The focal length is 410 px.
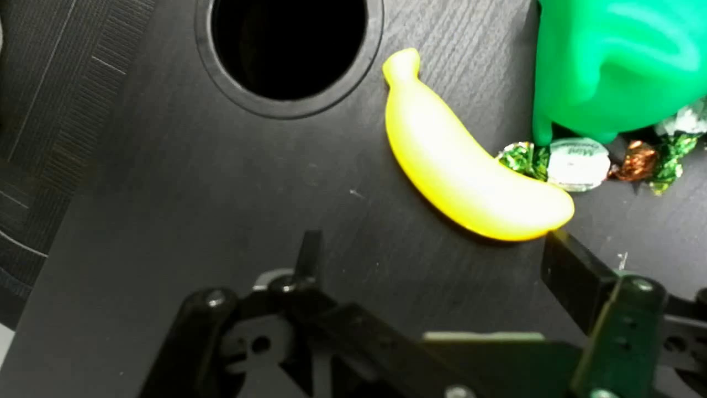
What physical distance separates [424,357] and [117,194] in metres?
0.18

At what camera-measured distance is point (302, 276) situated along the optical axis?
122 millimetres

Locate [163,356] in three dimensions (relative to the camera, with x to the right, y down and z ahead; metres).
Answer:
(-0.042, 0.034, 0.087)

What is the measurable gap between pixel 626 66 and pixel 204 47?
170 mm

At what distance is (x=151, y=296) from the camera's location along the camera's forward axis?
0.20m

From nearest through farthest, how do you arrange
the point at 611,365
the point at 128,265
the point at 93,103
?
the point at 611,365 → the point at 128,265 → the point at 93,103

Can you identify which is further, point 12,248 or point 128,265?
point 12,248

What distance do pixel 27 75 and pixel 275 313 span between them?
50.47 inches

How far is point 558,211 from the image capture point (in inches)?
6.28

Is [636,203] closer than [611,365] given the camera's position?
No

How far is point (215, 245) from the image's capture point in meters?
0.20

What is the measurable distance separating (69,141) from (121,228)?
1.04 m

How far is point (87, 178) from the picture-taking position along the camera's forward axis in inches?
7.88

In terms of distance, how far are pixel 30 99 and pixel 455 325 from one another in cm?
126.2

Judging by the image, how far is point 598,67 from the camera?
12.4 centimetres

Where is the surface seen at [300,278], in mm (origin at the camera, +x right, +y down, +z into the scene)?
(-17, 23, 121)

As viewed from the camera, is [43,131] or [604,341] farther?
[43,131]

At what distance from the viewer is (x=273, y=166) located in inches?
7.52

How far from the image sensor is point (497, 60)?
178mm

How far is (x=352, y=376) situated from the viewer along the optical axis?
0.297 feet

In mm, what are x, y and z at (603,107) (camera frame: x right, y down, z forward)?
(81, -30, 132)

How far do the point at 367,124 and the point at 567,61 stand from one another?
8.4 centimetres

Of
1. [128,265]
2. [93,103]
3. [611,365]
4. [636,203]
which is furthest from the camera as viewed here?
[93,103]
